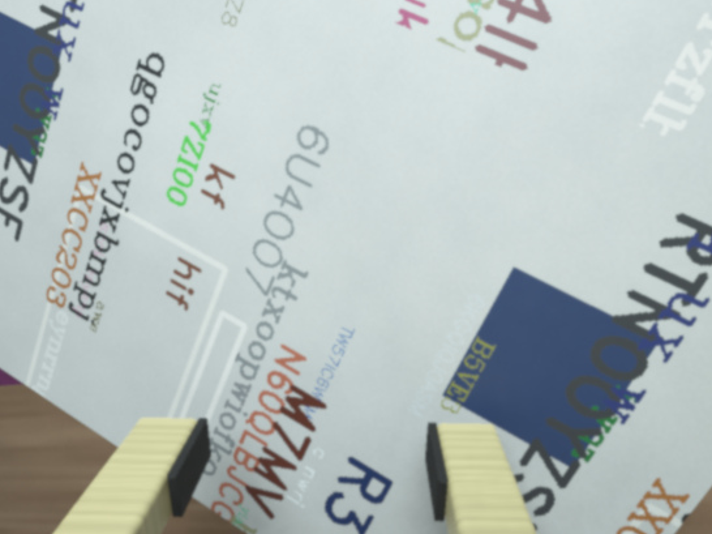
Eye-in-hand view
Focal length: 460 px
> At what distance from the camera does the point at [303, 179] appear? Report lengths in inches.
approx. 4.4 inches
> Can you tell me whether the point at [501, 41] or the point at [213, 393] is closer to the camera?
the point at [501, 41]
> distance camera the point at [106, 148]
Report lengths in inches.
approx. 5.0 inches
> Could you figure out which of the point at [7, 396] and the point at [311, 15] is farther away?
the point at [7, 396]
